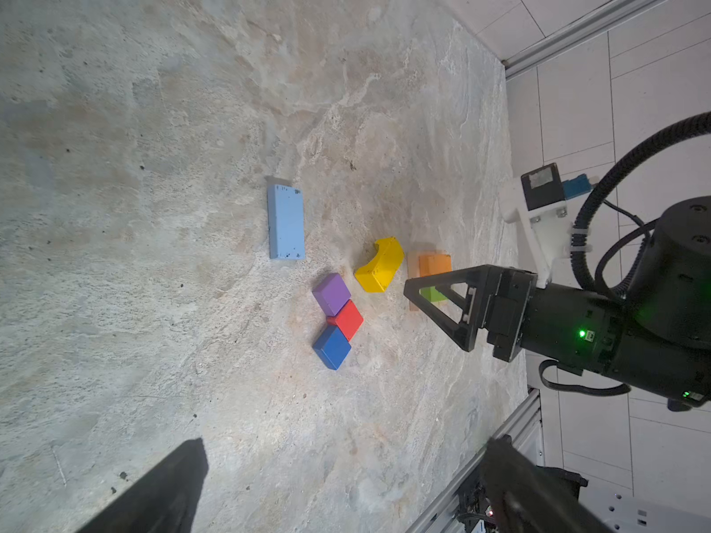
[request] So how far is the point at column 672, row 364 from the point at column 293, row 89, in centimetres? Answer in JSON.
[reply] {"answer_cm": 35.8}
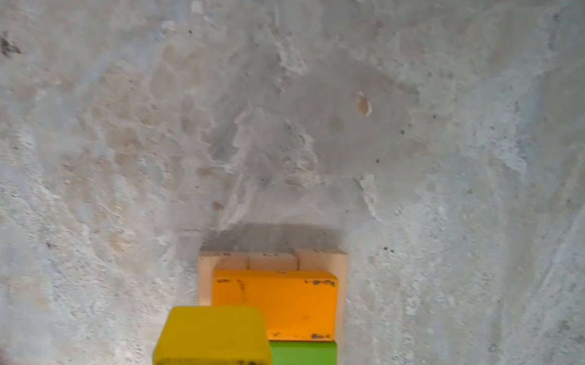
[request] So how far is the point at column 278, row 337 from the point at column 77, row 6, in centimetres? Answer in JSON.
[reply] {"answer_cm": 17.4}
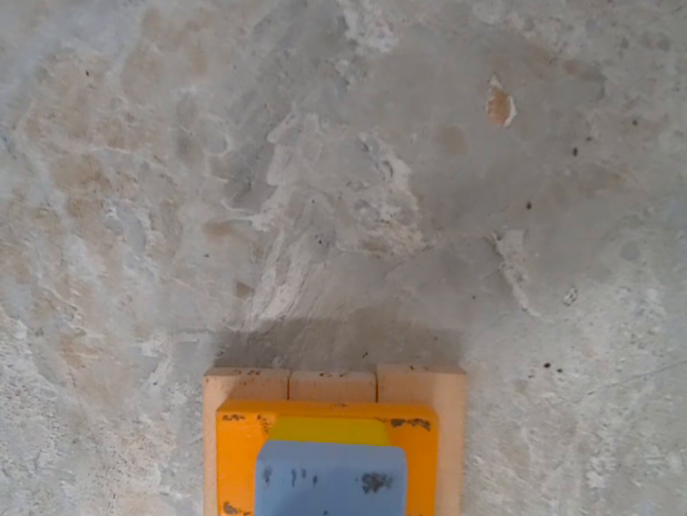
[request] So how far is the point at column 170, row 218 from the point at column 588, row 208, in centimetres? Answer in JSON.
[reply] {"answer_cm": 12.1}
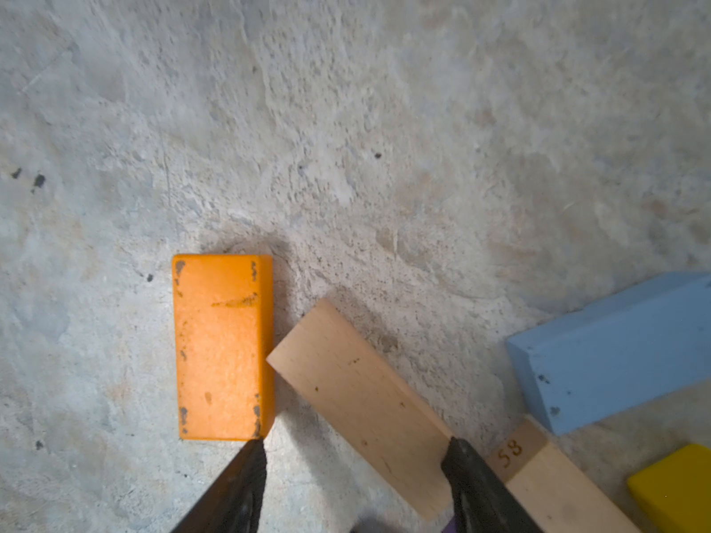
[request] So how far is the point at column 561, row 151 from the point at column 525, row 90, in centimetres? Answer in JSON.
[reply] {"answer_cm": 2.3}
